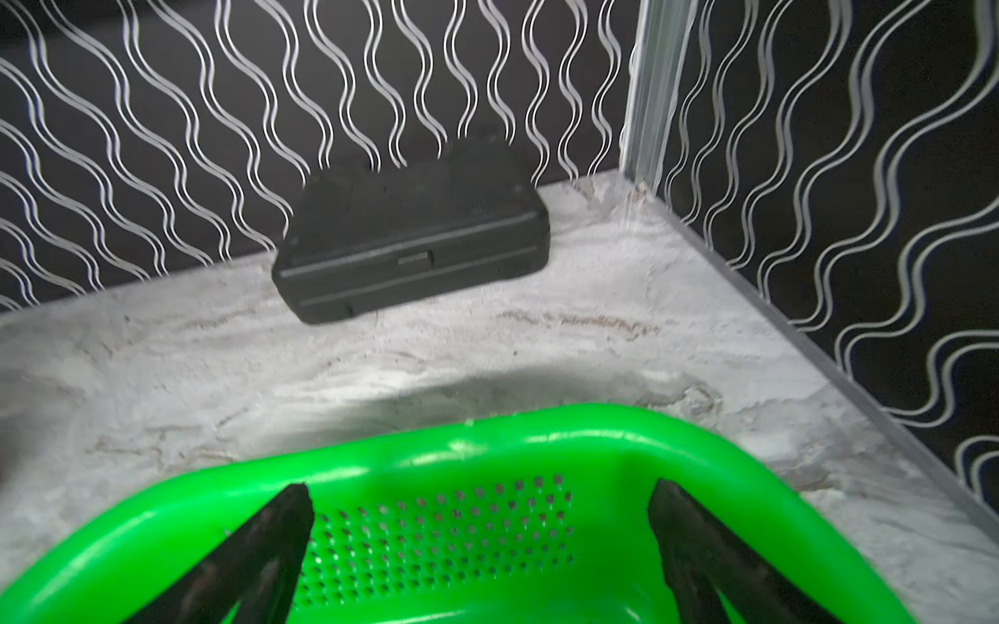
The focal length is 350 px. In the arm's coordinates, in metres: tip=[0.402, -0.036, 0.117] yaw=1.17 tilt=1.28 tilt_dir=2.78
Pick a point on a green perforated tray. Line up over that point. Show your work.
Green perforated tray: pixel (486, 437)
Spot straight below the gripper: (510, 578)
Error right in the image ~ -0.002 m
Error up in the image ~ 0.024 m
Image right, in the arm's axes = (cos(yaw), sin(yaw)) = (cos(1.17), sin(1.17)) = (0.390, 0.921)
Image up, in the arm's axes = (-sin(yaw), cos(yaw)) = (-0.921, 0.390)
Move = error right * image right + error up * image up = -0.002 * (0.390, 0.921) + 0.024 * (-0.921, 0.390) = (-0.023, 0.008) m
New position = tip + move = (0.402, -0.036) + (-0.023, 0.008) = (0.379, -0.028) m
Length of the move = sqrt((-0.023)**2 + 0.008**2) = 0.024 m
Lined up to begin with (within 0.02 m)? 0.024 >= 0.02, so no
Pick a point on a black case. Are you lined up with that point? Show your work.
Black case: pixel (411, 238)
Spot straight below the gripper: (510, 578)
Error right in the image ~ -0.068 m
Error up in the image ~ 0.206 m
Image right, in the arm's axes = (cos(yaw), sin(yaw)) = (cos(1.17), sin(1.17)) = (0.390, 0.921)
Image up, in the arm's axes = (-sin(yaw), cos(yaw)) = (-0.921, 0.390)
Move = error right * image right + error up * image up = -0.068 * (0.390, 0.921) + 0.206 * (-0.921, 0.390) = (-0.216, 0.018) m
New position = tip + move = (0.402, -0.036) + (-0.216, 0.018) = (0.186, -0.018) m
Length of the move = sqrt((-0.216)**2 + 0.018**2) = 0.217 m
Lined up (within 0.02 m)? 0.217 >= 0.02, so no
